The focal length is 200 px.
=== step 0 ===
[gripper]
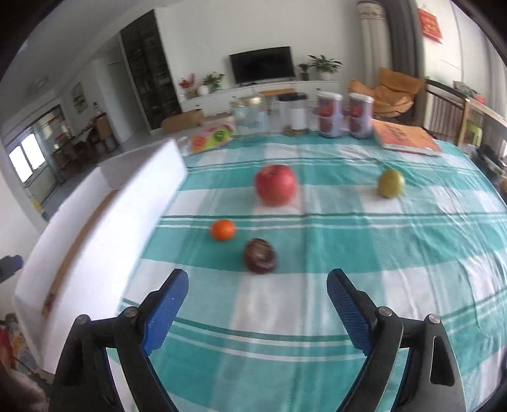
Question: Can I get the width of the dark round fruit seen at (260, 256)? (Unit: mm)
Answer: It measures about 38mm.

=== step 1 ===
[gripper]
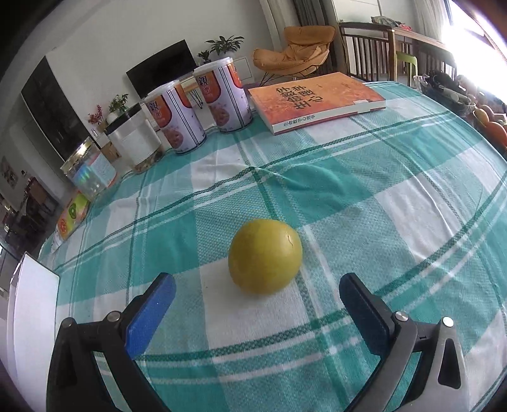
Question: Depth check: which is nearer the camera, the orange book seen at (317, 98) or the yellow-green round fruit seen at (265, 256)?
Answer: The yellow-green round fruit, I think.

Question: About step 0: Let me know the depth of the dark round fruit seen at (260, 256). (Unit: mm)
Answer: 221mm, roughly.

